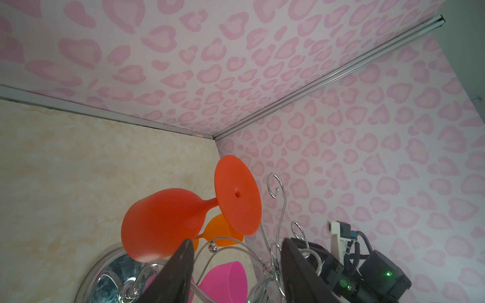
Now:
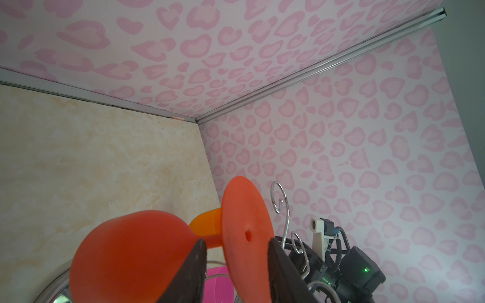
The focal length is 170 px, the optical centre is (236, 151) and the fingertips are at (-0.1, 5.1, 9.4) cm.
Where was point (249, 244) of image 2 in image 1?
[238, 200]
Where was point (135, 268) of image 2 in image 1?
[163, 223]
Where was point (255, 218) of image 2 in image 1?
[243, 184]
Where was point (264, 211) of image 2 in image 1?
[250, 179]
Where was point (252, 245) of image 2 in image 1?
[241, 201]
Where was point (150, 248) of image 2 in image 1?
[173, 210]
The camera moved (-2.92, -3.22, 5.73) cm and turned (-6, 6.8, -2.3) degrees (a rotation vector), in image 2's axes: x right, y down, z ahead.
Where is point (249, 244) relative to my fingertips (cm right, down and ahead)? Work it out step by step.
Same point in image 1: (238, 200)
Lens distortion: small
Without the rotation = (238, 200) rotated by (6, -6.8, 2.3) degrees = (216, 181)
Parallax in y = 181 − 244 = -63 px
Pixels from centre = 181 − 151 = 30 px
Depth = (focal length × move down − pixels from centre × move ahead) / parallax = (170 × (-3.22) − 30 × 5.73) / (-63) = (-547.4 − 171.9) / (-63) = -719.3 / (-63) = 11.4 cm
Right of the camera ≈ 0.9 cm
Down from the camera ≈ 5.8 cm
Offset = (right, down, depth) − fingertips = (0.9, 5.8, 11.4) − (-0.1, 5.1, 9.4) = (1.0, 0.7, 2.0) cm
Between the fingers? maybe
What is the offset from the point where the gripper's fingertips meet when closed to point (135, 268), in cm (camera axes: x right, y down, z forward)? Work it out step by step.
Same point in image 1: (163, 223)
Lens distortion: small
Without the rotation = (163, 223) rotated by (6, -6.8, 2.3) degrees = (138, 203)
Parallax in y = 203 − 268 = -65 px
Pixels from centre = 203 − 151 = 52 px
Depth = (focal length × move down − pixels from centre × move ahead) / parallax = (170 × (-3.22) − 52 × 5.73) / (-65) = (-547.4 − 297.96) / (-65) = -845.36 / (-65) = 13.0 cm
Right of the camera ≈ -7.7 cm
Down from the camera ≈ 8.4 cm
Offset = (right, down, depth) − fingertips = (-7.7, 8.4, 13.0) − (-0.1, 5.1, 9.4) = (-7.6, 3.3, 3.6) cm
Between the fingers? no
